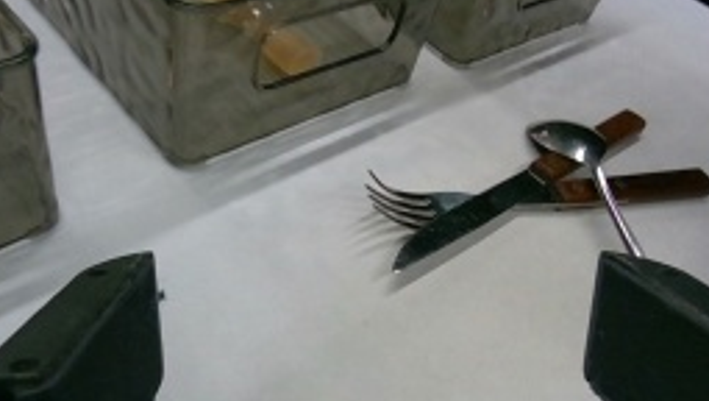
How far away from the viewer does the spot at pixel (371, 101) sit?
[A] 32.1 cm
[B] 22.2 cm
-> A
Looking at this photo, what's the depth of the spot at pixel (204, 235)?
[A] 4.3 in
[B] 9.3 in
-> B
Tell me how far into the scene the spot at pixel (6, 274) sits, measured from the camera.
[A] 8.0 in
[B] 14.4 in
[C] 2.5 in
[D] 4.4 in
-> A
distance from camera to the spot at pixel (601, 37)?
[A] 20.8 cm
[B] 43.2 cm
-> B
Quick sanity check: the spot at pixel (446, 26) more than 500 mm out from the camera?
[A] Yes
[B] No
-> B
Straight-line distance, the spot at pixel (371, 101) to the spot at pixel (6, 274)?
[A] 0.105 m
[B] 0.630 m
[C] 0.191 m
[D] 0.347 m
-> C
